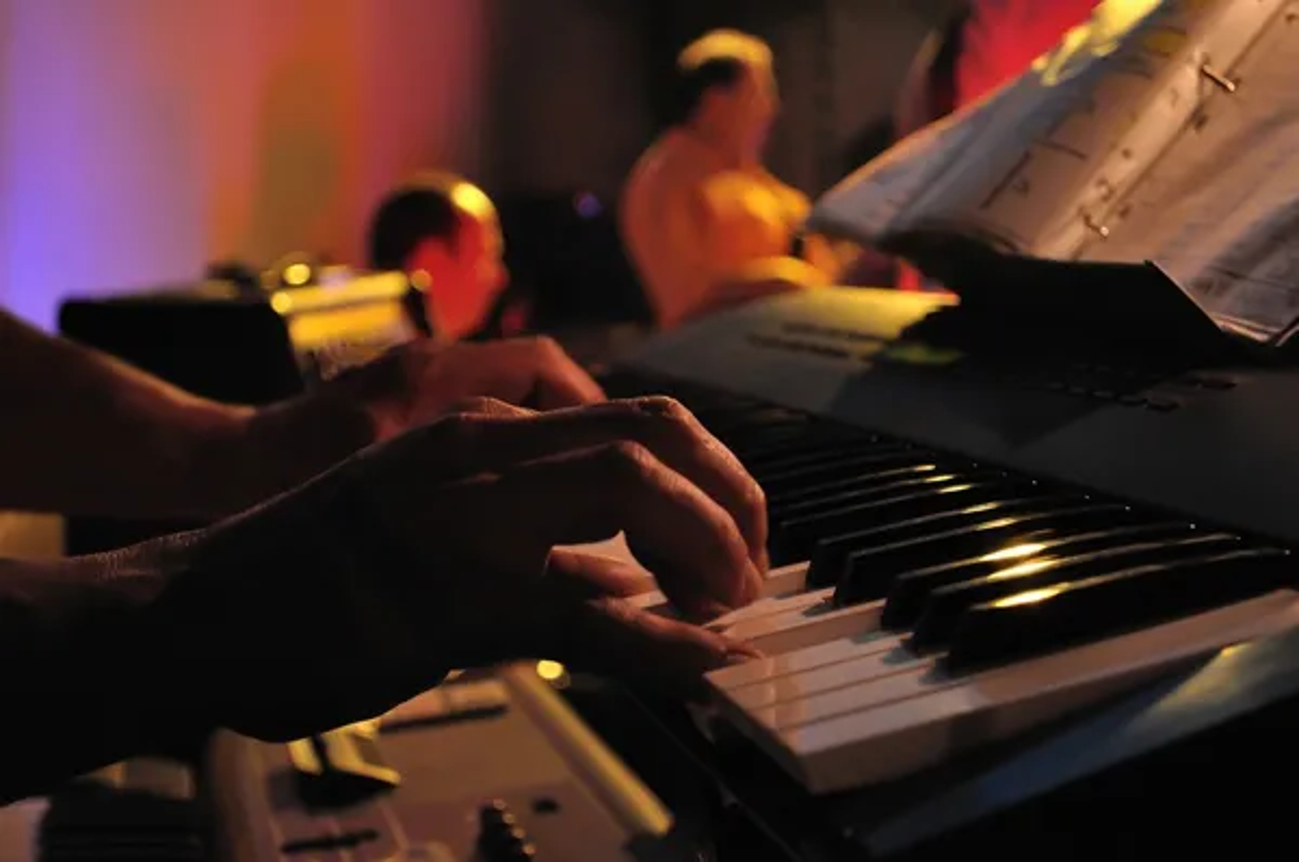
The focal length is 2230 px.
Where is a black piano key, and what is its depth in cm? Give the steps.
Location: (1111, 605)
Endpoints: (942, 661), (1293, 562)
Size in the image = sqrt((1293 - 942)^2 + (661 - 562)^2) = 365 px
True size: about 8.2 cm
Depth = focal length * true size / size in the image = 2230 * 8.2 / 365 = 50.1 cm
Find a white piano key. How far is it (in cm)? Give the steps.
Location: (830, 676)
Endpoints: (732, 702), (929, 661)
Size in the image = sqrt((929 - 732)^2 + (702 - 661)^2) = 201 px
True size: about 4.5 cm
Depth = focal length * true size / size in the image = 2230 * 4.5 / 201 = 49.9 cm
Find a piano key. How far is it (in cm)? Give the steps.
Location: (1051, 577)
Endpoints: (921, 616), (1237, 538)
Size in the image = sqrt((1237 - 921)^2 + (616 - 538)^2) = 325 px
True size: about 7.6 cm
Depth = focal length * true size / size in the image = 2230 * 7.6 / 325 = 52.1 cm
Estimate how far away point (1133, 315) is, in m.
0.704
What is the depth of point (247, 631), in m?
0.493
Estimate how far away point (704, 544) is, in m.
0.516
